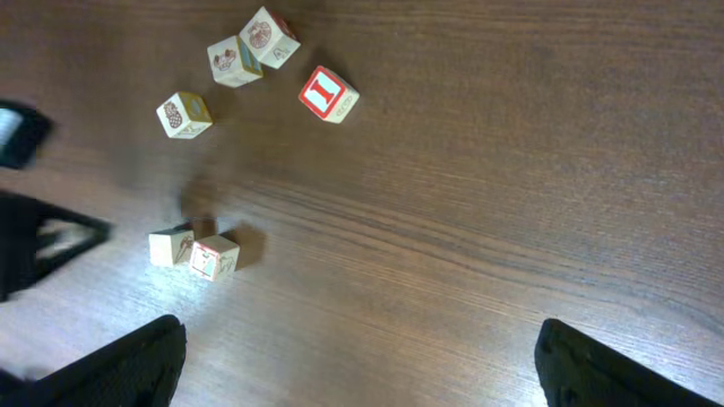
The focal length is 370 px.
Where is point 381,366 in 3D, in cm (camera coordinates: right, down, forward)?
(2.0, 14.4, 31.9)

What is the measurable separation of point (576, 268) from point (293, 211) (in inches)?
9.02

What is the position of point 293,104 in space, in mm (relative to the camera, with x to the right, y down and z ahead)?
(-57, -86, 322)

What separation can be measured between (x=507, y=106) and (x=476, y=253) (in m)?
0.111

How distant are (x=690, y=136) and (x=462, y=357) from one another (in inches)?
8.62

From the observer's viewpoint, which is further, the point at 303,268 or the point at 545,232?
the point at 303,268

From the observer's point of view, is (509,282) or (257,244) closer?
(509,282)

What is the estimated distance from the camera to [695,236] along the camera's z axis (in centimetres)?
23.4

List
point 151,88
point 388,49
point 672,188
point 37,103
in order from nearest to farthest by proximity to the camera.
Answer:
point 672,188, point 388,49, point 151,88, point 37,103

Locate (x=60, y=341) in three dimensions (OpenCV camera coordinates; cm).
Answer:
(-38.6, 18.1, 47.1)

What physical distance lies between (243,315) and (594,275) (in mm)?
307

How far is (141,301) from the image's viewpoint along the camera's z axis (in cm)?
41.2

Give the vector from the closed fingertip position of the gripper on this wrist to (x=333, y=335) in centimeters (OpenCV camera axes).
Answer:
(-2.3, 8.6, 23.7)

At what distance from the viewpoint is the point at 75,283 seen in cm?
44.9

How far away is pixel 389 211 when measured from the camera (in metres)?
0.302

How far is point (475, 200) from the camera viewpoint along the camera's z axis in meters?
0.278

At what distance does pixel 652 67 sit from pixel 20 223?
1.401 ft

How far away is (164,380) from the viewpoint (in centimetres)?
8.6

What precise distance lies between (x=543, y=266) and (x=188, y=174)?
0.332 metres

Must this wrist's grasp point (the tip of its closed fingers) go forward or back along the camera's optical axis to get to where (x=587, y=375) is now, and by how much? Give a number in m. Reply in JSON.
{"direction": "back", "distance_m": 0.020}

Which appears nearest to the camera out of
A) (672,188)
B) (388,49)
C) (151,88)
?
(672,188)

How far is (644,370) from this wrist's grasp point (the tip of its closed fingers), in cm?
6.0

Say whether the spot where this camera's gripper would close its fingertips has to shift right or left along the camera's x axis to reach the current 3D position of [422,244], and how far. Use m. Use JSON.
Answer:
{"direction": "right", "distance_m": 0.051}

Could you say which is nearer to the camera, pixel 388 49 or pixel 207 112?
pixel 388 49

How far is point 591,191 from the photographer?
251 millimetres

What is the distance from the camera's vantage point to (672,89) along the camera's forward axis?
0.230 metres

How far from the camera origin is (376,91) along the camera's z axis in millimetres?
295
